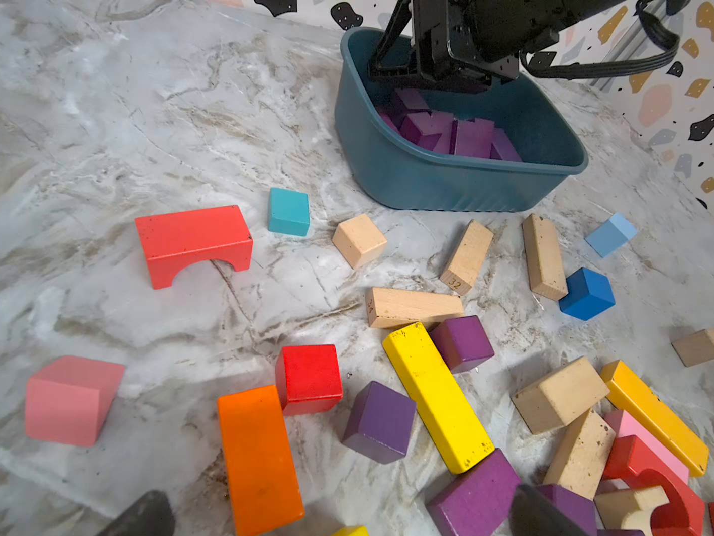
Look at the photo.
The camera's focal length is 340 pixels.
1. If the photo were cut along a vertical line running between the red block seen at (184, 237) and the yellow bar seen at (452, 424), which piece would hold the red block seen at (184, 237), the left or right one?
1. left 2. right
1.
2. With x increasing toward the image's left edge, which of the purple bar seen at (469, 510) or the orange block seen at (262, 474) has the larger x?
1. the orange block 2. the purple bar
1.
3. Splitting the image with a vertical line between the yellow bar seen at (452, 424) and the orange block seen at (262, 474), is the orange block seen at (262, 474) in the right or left part?
1. left 2. right
1.
4. If the camera had to face the red block seen at (184, 237) squarely, which way would it rotate, left or right?
1. right 2. left
2.
